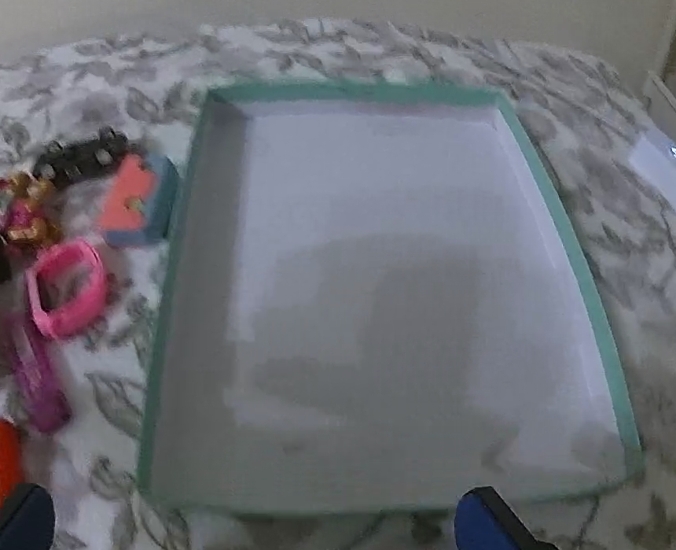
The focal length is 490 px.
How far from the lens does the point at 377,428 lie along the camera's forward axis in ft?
0.71

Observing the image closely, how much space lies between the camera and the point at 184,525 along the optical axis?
0.609ft

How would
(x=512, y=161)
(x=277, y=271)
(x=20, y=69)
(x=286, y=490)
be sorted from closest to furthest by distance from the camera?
(x=286, y=490)
(x=277, y=271)
(x=512, y=161)
(x=20, y=69)

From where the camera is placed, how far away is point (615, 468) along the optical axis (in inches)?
8.04

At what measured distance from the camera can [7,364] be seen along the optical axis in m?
0.23

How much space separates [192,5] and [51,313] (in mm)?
402

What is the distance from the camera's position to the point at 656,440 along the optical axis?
222mm

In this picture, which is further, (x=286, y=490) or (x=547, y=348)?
(x=547, y=348)

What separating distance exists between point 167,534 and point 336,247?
0.588 feet

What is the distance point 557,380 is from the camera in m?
0.24

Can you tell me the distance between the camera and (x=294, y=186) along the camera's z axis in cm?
31.2

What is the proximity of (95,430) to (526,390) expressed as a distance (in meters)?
0.22

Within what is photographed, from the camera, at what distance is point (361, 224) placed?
0.964ft

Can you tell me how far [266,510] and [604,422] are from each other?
0.18 meters

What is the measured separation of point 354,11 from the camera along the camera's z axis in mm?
485

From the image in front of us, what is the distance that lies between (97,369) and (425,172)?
0.798ft

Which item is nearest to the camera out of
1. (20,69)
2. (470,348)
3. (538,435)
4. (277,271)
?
(538,435)

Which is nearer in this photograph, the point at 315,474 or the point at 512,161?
the point at 315,474

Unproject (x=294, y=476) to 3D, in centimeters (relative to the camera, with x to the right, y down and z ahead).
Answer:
(-1.8, 8.9, 20.2)

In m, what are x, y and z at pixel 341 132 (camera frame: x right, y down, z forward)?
(0.005, -0.106, 0.350)

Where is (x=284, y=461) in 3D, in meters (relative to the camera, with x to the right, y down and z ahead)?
(-0.023, 0.084, 0.206)

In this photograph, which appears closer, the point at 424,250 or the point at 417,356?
the point at 417,356

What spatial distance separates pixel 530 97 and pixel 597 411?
30.1cm
